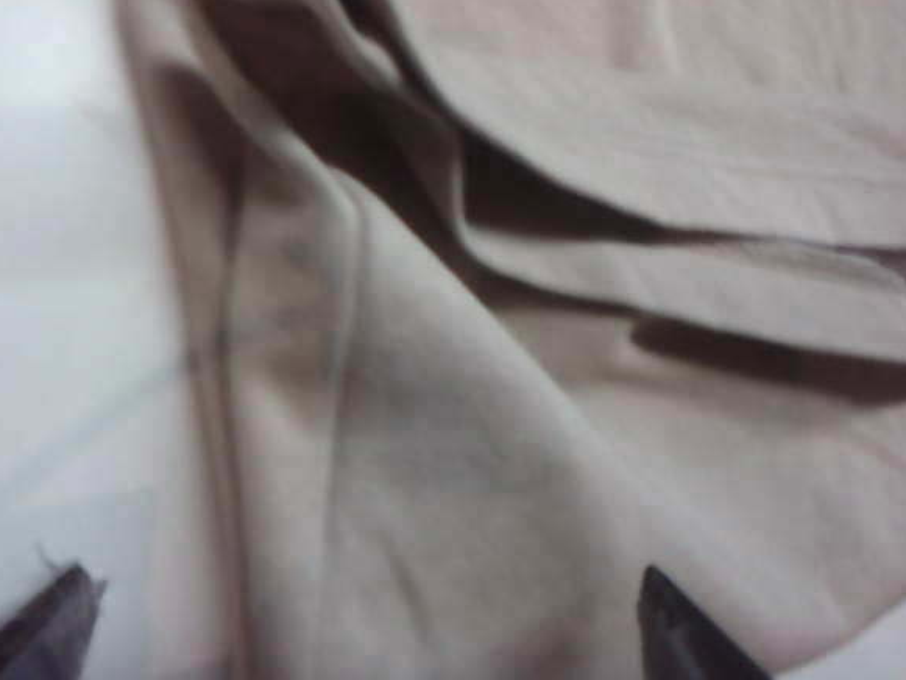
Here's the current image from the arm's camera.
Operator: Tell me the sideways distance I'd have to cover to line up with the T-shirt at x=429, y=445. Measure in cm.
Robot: 0.9 cm to the right
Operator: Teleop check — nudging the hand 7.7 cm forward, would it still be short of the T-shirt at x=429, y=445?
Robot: No
